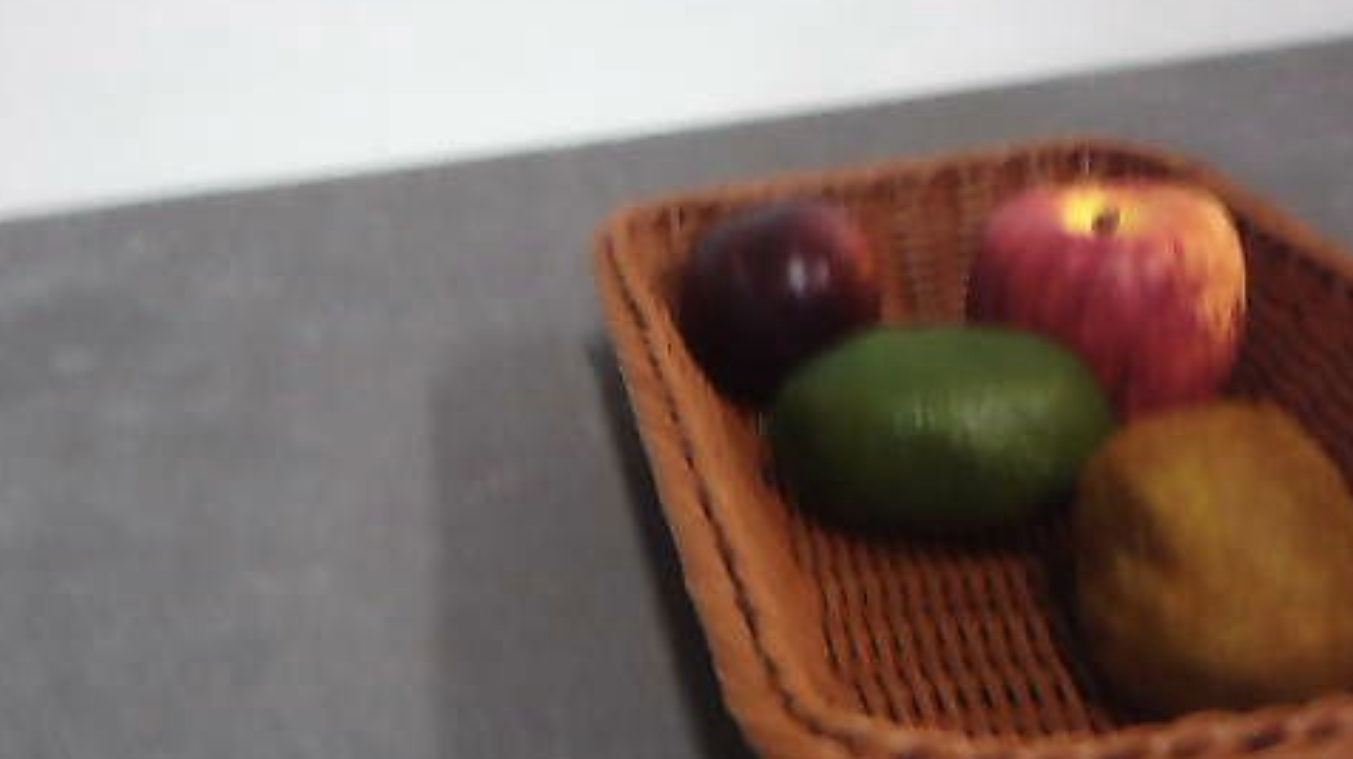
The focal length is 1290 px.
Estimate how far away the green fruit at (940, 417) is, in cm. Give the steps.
Physical size ≈ 5.2 cm
Opposite edges: (940, 328), (940, 533)
Size in pixels = 533 - 328 = 205 px
Distance = focal length × physical size / size in pixels = 1290 × 5.2 / 205 = 32.7 cm
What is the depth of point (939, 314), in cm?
44.1
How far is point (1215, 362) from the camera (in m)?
0.34
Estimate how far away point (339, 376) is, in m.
0.49
